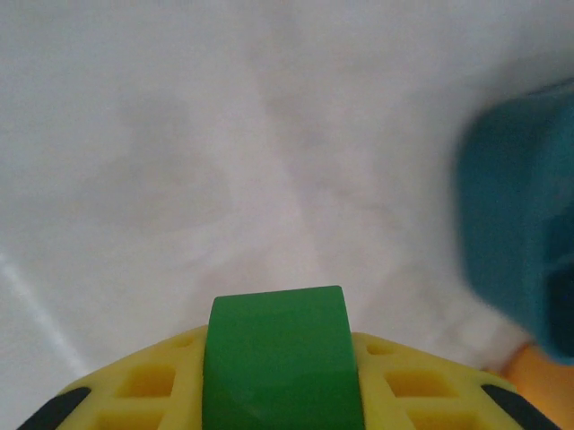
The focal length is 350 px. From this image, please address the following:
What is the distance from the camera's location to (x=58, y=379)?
0.18 m

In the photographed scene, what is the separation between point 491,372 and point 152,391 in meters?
0.32

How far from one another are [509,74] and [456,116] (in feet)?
0.15

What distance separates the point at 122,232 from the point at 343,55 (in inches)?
5.63

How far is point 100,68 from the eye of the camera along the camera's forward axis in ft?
0.49

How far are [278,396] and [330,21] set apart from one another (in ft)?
0.57

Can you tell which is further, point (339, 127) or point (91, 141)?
point (339, 127)

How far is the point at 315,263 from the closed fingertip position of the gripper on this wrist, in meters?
0.12

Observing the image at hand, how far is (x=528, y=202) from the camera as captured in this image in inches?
6.61

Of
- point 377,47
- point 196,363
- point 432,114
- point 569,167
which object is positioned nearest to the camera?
point 196,363

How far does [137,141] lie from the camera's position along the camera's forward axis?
16.2 centimetres

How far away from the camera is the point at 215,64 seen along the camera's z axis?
164 millimetres

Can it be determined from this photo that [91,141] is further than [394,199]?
No

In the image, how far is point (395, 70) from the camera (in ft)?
0.64

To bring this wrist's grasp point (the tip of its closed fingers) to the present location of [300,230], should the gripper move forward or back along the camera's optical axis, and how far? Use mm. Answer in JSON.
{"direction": "forward", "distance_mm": 107}

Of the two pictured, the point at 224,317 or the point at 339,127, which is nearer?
the point at 224,317

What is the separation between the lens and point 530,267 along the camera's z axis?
0.17m

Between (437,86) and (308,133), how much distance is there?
85mm

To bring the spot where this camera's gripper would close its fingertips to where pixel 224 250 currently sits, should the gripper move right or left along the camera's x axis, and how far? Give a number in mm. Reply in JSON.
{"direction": "left", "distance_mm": 31}

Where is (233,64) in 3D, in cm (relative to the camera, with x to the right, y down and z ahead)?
(-2.3, -7.2, 16.7)

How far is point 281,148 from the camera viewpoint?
0.605 feet

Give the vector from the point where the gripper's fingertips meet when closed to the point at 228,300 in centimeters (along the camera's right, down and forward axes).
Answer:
(-1.3, -1.6, -1.2)

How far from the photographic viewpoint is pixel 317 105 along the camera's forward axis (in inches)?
7.27

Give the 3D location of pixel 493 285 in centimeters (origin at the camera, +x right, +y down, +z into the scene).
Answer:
(12.8, 4.2, 21.1)

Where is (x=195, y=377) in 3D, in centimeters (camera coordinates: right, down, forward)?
(-1.7, 3.1, 6.7)

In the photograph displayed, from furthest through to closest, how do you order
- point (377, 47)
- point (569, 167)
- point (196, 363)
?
1. point (569, 167)
2. point (377, 47)
3. point (196, 363)

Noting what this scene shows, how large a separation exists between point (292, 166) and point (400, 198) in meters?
0.07
